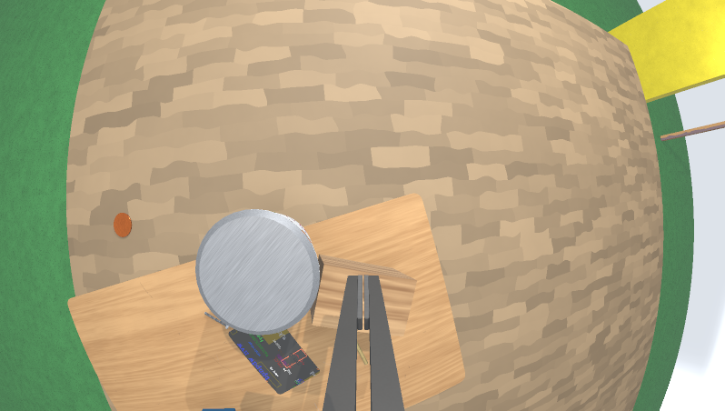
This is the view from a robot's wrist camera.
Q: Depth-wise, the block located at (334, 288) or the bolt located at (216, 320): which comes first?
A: the block
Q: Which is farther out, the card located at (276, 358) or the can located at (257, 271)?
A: the card
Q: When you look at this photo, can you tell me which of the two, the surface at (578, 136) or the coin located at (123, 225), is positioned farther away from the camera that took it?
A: the surface at (578, 136)
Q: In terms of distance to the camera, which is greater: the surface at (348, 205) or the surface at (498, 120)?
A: the surface at (498, 120)
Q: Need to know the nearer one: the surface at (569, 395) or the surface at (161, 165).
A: the surface at (161, 165)
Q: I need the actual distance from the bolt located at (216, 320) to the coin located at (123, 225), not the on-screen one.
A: 139 millimetres
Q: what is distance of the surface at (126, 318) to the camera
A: 217 millimetres
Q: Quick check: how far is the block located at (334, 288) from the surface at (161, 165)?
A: 210 millimetres
